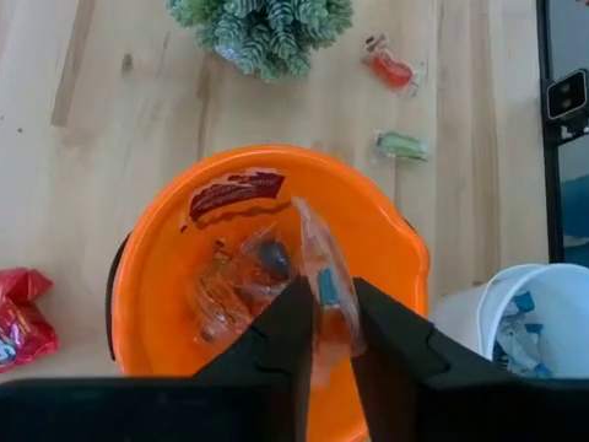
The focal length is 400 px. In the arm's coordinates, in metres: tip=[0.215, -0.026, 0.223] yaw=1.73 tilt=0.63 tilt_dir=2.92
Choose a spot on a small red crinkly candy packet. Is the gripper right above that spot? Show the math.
Small red crinkly candy packet: at (11, 335)
Spot straight below the gripper: (242, 308)
Offset right in the picture ≈ -0.152 m
Offset up in the picture ≈ -0.018 m
Picture right, in the arm's axes = (cos(yaw), sin(yaw)) = (cos(1.73), sin(1.73)) = (-0.159, 0.987)
Picture up, in the arm's axes = (-sin(yaw), cos(yaw)) = (-0.987, -0.159)
Move = offset right × picture right + offset up × picture up = -0.152 × (-0.159, 0.987) + (-0.018) × (-0.987, -0.159) = (0.042, -0.147) m
Goal = tip + move = (0.215, -0.026) + (0.042, -0.147) = (0.257, -0.173) m
Length of the move = √(0.042² + (-0.147)²) = 0.153 m
Lined up (within 0.02 m)? 0.153 ≥ 0.02, so no
